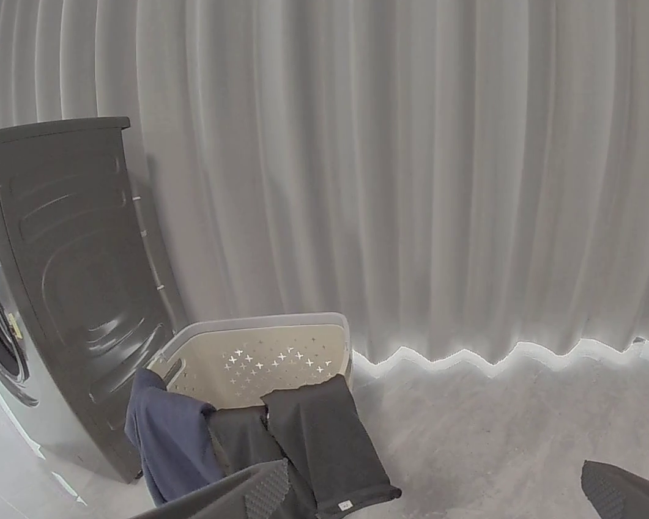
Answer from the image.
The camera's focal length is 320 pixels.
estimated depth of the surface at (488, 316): 850 mm
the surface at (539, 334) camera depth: 858 mm
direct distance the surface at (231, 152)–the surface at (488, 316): 883 mm
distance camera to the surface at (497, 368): 875 mm
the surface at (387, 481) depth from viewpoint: 445 mm
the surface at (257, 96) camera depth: 882 mm
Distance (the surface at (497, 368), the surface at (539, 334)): 187 mm
